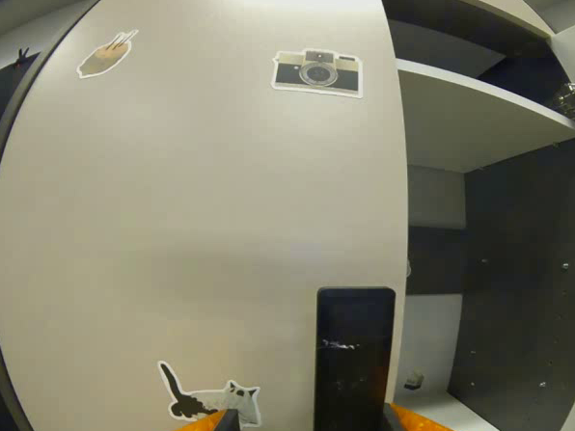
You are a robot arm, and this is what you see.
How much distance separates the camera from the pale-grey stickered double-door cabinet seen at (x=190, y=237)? Around 147 mm.
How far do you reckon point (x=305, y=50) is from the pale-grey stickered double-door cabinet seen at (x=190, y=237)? They're about 141 mm apart.
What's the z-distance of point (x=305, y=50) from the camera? I'd estimate 165 mm.
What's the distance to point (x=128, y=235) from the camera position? Roughly 145 mm.
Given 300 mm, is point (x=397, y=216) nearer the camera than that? Yes
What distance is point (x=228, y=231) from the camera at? 148 mm or so.
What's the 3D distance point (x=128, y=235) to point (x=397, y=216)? It's about 139 mm.
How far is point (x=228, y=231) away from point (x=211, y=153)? It comes to 47 mm.
